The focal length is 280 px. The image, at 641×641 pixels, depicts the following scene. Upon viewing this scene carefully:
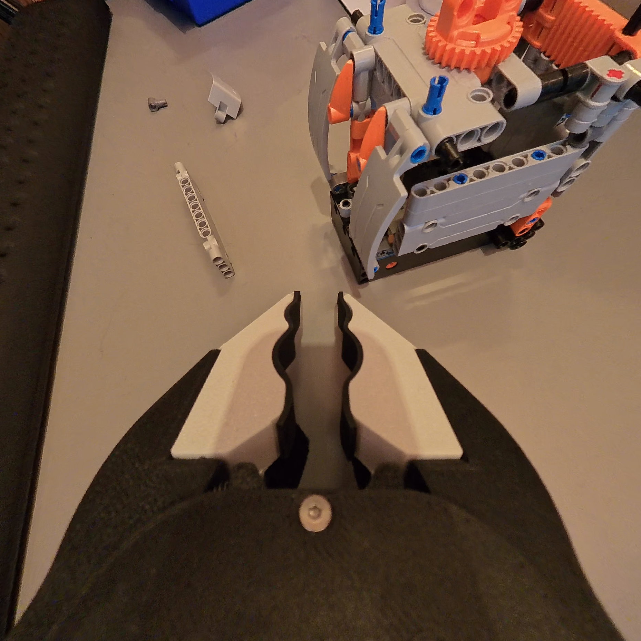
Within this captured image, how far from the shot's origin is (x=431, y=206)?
0.109 metres

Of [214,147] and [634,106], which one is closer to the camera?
[634,106]

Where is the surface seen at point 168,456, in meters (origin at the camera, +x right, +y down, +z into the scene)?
(-0.034, 0.030, 0.062)

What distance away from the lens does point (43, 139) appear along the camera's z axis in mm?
221

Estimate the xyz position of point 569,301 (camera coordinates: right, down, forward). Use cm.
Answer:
(14.3, -1.1, 16.0)

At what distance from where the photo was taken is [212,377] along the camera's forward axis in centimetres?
8.2

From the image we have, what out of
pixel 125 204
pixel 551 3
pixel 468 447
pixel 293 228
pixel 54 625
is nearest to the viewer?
pixel 54 625

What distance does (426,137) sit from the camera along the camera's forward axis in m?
0.088

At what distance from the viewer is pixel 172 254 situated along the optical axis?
0.647ft

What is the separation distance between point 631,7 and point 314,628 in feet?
1.515

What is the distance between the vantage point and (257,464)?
0.227 feet

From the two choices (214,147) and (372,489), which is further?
(214,147)

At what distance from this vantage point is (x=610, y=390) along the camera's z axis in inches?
5.61

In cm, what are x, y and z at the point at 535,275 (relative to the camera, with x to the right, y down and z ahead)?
(12.9, -2.7, 16.7)

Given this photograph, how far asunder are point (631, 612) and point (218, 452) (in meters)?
0.181

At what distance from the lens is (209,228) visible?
0.572ft

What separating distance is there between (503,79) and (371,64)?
1.80 inches

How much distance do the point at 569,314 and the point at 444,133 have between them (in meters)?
0.138

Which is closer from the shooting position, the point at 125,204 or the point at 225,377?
the point at 225,377

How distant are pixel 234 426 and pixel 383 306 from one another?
12.3cm

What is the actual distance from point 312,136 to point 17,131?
0.861 ft

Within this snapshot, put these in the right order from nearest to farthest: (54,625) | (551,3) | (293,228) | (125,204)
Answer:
(54,625), (551,3), (293,228), (125,204)

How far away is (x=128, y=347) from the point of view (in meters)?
0.175
